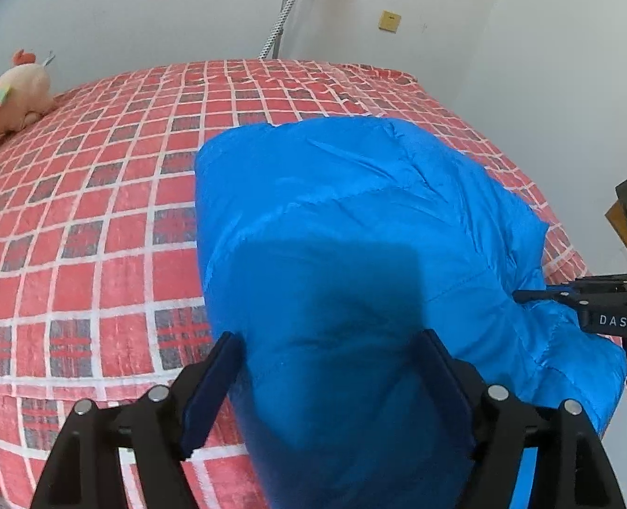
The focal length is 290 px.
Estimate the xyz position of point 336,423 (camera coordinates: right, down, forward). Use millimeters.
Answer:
(8, 62, 92)

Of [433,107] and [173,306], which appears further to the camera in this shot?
[433,107]

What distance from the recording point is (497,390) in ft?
0.208

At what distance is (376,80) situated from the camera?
0.638m

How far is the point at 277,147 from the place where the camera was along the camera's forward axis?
0.183 meters

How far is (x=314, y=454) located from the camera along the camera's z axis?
85 millimetres

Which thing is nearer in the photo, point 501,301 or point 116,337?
point 501,301

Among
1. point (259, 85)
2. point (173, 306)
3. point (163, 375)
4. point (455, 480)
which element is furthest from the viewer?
point (259, 85)

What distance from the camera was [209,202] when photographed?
16.9 centimetres

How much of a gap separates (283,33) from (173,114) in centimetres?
81.4

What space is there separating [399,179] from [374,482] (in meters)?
0.155

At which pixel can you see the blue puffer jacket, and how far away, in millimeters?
(354, 237), 138 millimeters

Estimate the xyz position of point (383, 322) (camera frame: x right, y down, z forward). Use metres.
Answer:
(0.030, 0.029, 0.118)

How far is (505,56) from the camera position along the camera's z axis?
881 millimetres

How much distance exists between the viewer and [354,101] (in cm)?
47.7

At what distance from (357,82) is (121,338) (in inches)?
26.45

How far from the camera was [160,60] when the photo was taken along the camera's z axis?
2.507 ft

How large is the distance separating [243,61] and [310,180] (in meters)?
0.644

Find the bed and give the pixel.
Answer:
[92, 237]
